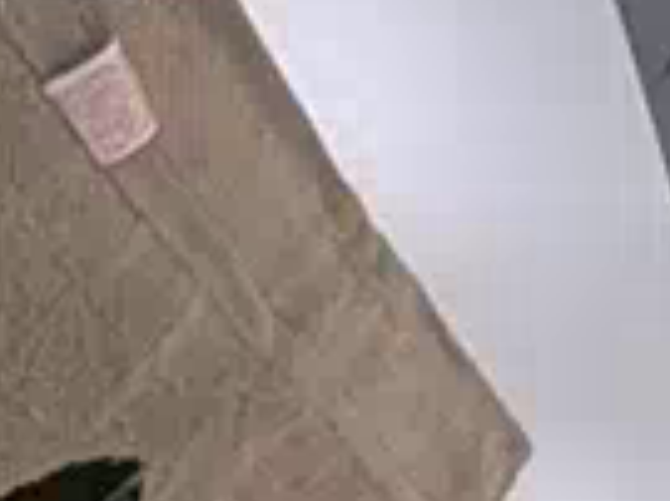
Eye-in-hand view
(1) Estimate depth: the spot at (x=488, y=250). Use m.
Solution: 0.443 m or so.
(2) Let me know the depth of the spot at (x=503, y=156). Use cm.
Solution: Around 43.8 cm.
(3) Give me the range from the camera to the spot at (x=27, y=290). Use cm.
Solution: Approximately 29.5 cm.
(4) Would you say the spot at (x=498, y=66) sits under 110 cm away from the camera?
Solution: Yes
